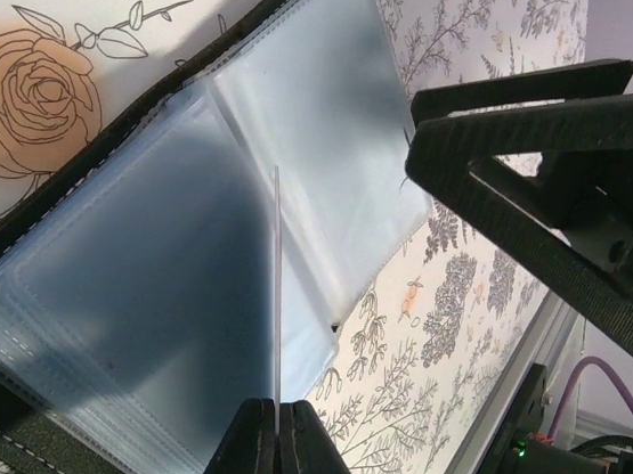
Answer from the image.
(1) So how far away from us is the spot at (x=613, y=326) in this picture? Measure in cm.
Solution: 12.4 cm
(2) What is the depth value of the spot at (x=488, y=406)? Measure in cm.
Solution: 36.9 cm
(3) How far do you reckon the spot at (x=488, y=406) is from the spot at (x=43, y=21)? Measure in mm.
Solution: 370 mm
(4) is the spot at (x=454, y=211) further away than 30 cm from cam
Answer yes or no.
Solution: no
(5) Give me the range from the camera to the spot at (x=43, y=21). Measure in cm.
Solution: 8.7 cm
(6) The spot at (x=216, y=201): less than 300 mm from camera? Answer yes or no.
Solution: yes
